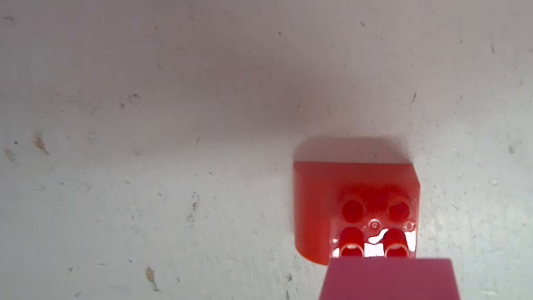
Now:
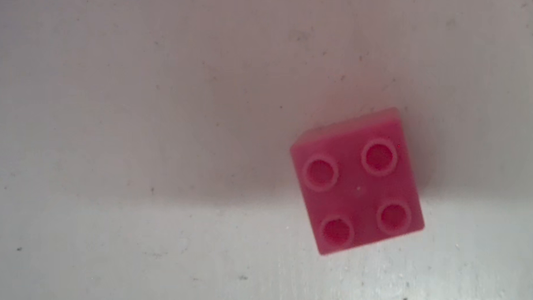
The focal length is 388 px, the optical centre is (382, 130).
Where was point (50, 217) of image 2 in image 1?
out of view
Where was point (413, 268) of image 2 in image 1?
out of view
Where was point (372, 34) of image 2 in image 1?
out of view
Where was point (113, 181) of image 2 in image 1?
out of view
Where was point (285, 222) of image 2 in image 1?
out of view
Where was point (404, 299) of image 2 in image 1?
out of view
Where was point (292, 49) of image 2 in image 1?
out of view
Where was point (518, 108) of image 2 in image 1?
out of view
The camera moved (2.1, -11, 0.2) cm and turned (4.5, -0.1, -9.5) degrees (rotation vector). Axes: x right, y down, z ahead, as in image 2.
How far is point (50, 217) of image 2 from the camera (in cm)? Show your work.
Same point in image 1: out of view, so can't triangulate
Estimated depth ≈ 12.8 cm
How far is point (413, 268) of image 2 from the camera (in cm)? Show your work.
Same point in image 1: out of view, so can't triangulate
Estimated depth ≈ 13.4 cm
